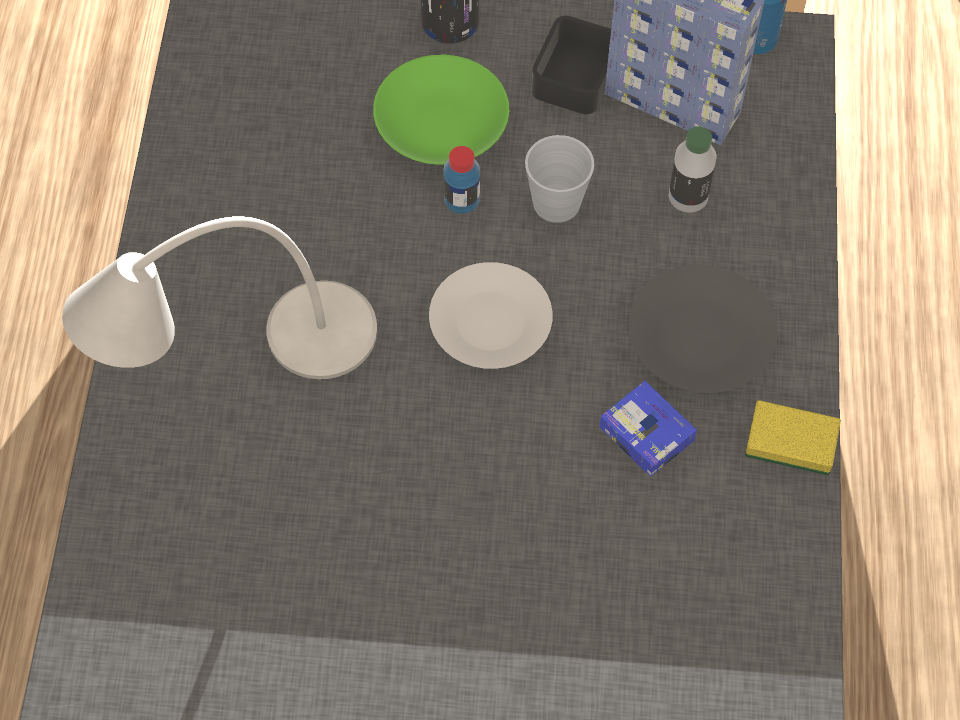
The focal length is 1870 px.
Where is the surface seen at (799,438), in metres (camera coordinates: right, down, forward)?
(0.359, 0.088, 2.102)

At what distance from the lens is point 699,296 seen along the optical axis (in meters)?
2.216

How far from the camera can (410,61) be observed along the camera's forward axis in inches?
92.50

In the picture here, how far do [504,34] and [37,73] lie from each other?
1098 millimetres

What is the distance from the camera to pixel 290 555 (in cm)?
205.6

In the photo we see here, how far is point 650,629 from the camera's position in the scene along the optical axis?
79.41 inches

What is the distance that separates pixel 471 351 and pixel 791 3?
0.964m

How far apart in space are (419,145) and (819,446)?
2.047 feet

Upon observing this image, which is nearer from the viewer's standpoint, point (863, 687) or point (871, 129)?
point (863, 687)

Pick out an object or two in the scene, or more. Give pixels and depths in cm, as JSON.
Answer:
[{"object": "bottle", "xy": [693, 171], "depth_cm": 220.6}]

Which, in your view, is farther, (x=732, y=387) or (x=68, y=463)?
(x=68, y=463)

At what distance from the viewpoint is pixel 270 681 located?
1.985 meters

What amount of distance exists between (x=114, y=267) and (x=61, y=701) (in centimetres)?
46.6

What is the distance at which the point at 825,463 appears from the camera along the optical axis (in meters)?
2.088

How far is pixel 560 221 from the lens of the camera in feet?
7.446

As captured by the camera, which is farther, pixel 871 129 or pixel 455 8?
pixel 871 129

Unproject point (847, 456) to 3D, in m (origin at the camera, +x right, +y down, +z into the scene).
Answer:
(0.557, 0.146, 2.835)

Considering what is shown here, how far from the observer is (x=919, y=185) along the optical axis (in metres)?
3.079
